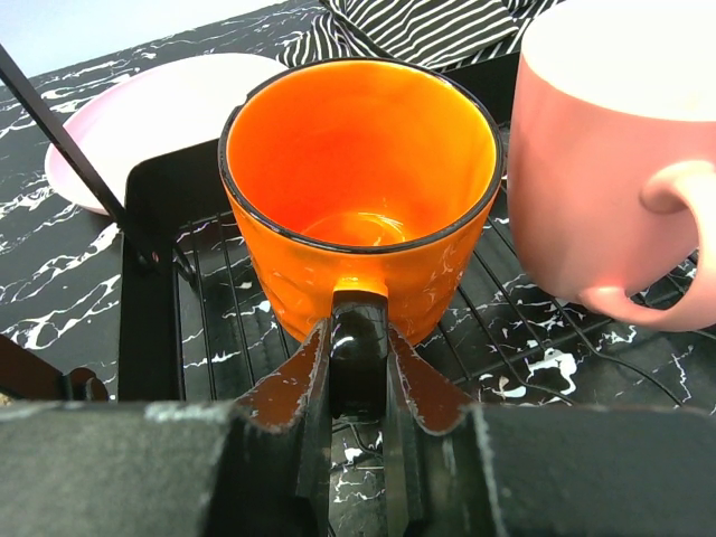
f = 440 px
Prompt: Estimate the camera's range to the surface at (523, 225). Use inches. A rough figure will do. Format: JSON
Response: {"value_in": 7}

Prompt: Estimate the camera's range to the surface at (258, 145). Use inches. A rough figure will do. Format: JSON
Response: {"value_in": 6}

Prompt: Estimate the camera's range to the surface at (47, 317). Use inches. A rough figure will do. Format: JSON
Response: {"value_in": 10}

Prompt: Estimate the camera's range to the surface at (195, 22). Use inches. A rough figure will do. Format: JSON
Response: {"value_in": 20}

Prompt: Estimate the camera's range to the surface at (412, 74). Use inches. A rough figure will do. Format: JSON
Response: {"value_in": 6}

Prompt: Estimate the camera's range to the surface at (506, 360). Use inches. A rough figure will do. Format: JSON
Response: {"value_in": 8}

